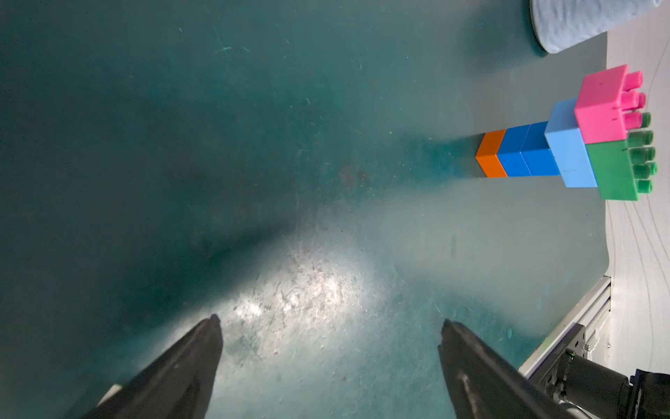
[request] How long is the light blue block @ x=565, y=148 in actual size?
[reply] 6.6 cm
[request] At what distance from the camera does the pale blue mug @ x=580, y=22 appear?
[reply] 24.8 cm
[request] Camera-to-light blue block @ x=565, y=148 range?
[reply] 17.5 cm
